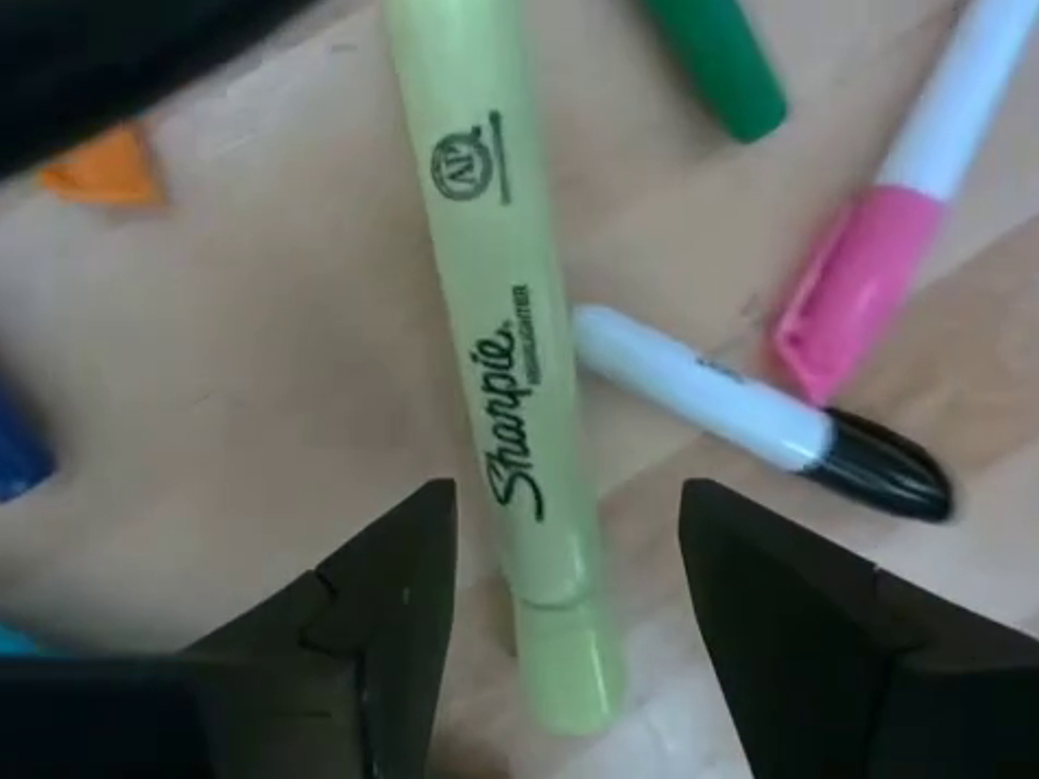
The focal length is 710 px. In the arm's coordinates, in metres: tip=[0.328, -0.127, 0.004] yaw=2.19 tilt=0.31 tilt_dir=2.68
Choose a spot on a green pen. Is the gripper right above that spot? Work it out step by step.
Green pen: pixel (725, 62)
Going straight down, the gripper lands at: (576, 516)
Gap right in the image ≈ 0.023 m
Gap up in the image ≈ 0.067 m
Image right, in the arm's axes = (cos(yaw), sin(yaw)) = (cos(2.19), sin(2.19)) = (-0.580, 0.814)
Image up, in the arm's axes = (-sin(yaw), cos(yaw)) = (-0.814, -0.580)
Move = gap right · image right + gap up · image up = 0.023 · (-0.580, 0.814) + 0.067 · (-0.814, -0.580) = (-0.068, -0.020) m
Goal = tip + move = (0.328, -0.127) + (-0.068, -0.020) = (0.260, -0.147) m
Length of the move = √((-0.068)² + (-0.020)²) = 0.071 m
Lined up (within 0.02 m)? 0.071 ≥ 0.02, so no
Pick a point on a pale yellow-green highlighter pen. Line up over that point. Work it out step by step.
Pale yellow-green highlighter pen: pixel (503, 365)
Going straight down, the gripper lands at: (576, 516)
Gap right in the image ≈ -0.012 m
Gap up in the image ≈ 0.025 m
Image right, in the arm's axes = (cos(yaw), sin(yaw)) = (cos(2.19), sin(2.19)) = (-0.580, 0.814)
Image up, in the arm's axes = (-sin(yaw), cos(yaw)) = (-0.814, -0.580)
Move = gap right · image right + gap up · image up = -0.012 · (-0.580, 0.814) + 0.025 · (-0.814, -0.580) = (-0.013, -0.024) m
Goal = tip + move = (0.328, -0.127) + (-0.013, -0.024) = (0.315, -0.151) m
Length of the move = √((-0.013)² + (-0.024)²) = 0.027 m
Lined up already (within 0.02 m)? 0.027 ≥ 0.02, so no
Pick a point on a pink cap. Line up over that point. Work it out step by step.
Pink cap: pixel (900, 212)
Going straight down, the gripper lands at: (576, 516)
Gap right in the image ≈ 0.057 m
Gap up in the image ≈ 0.047 m
Image right, in the arm's axes = (cos(yaw), sin(yaw)) = (cos(2.19), sin(2.19)) = (-0.580, 0.814)
Image up, in the arm's axes = (-sin(yaw), cos(yaw)) = (-0.814, -0.580)
Move = gap right · image right + gap up · image up = 0.057 · (-0.580, 0.814) + 0.047 · (-0.814, -0.580) = (-0.071, 0.019) m
Goal = tip + move = (0.328, -0.127) + (-0.071, 0.019) = (0.257, -0.108) m
Length of the move = √((-0.071)² + 0.019²) = 0.073 m
Lined up already (within 0.02 m)? 0.073 ≥ 0.02, so no
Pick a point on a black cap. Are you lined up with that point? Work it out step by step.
Black cap: pixel (887, 468)
Going straight down, the gripper lands at: (576, 516)
Gap right in the image ≈ 0.062 m
Gap up in the image ≈ 0.001 m
Image right, in the arm's axes = (cos(yaw), sin(yaw)) = (cos(2.19), sin(2.19)) = (-0.580, 0.814)
Image up, in the arm's axes = (-sin(yaw), cos(yaw)) = (-0.814, -0.580)
Move = gap right · image right + gap up · image up = 0.062 · (-0.580, 0.814) + 0.001 · (-0.814, -0.580) = (-0.037, 0.050) m
Goal = tip + move = (0.328, -0.127) + (-0.037, 0.050) = (0.291, -0.077) m
Length of the move = √((-0.037)² + 0.050²) = 0.062 m
Lined up (within 0.02 m)? 0.062 ≥ 0.02, so no
